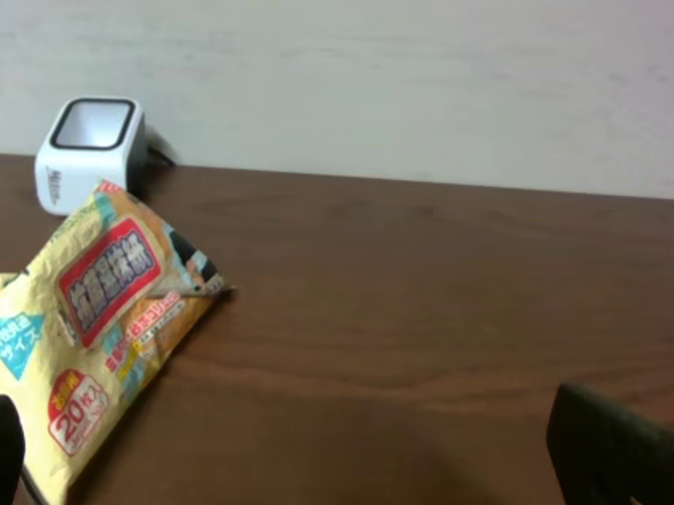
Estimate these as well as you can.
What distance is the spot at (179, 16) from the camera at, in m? It's about 0.531 meters away.
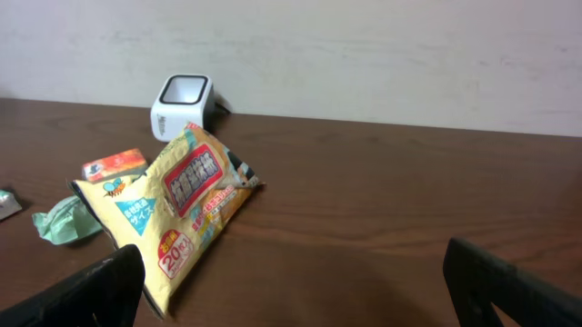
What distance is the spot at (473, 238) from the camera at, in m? It's about 0.331 meters away.
